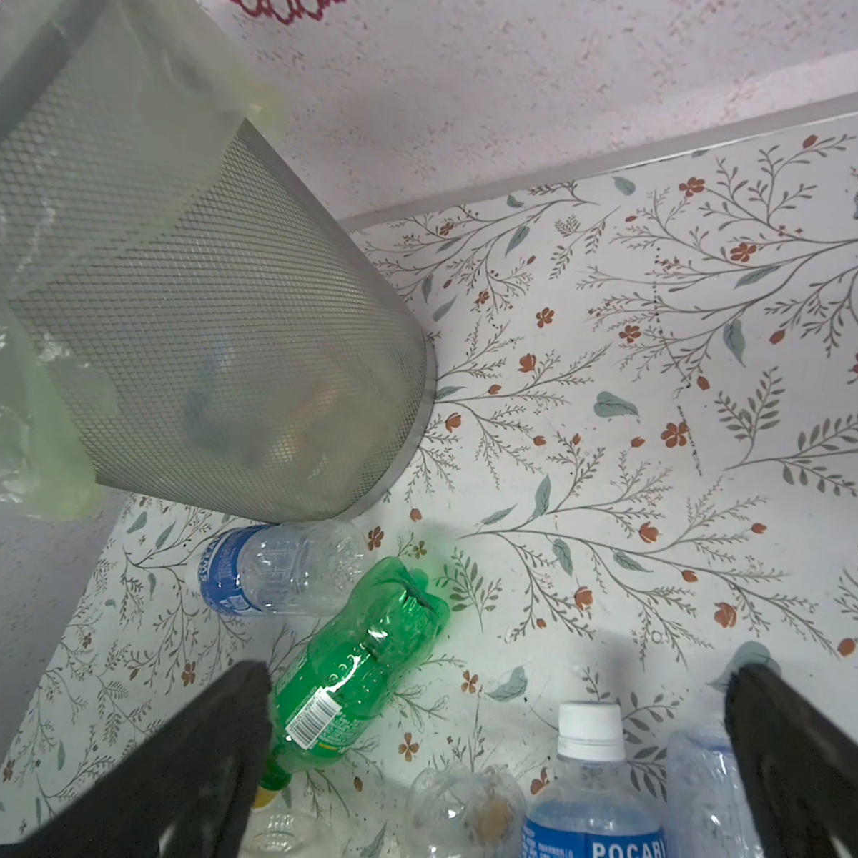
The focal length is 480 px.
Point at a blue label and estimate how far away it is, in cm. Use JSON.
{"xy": [218, 573], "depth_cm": 35.7}
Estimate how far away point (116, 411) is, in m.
0.23
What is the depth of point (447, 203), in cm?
52.5
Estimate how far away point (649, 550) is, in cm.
28.7
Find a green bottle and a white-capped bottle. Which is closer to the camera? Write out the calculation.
Green bottle: at (375, 638), depth ≈ 28.9 cm
White-capped bottle: at (590, 817), depth ≈ 20.2 cm
Compare the depths: 20.2 < 28.9
Closer to the camera: white-capped bottle
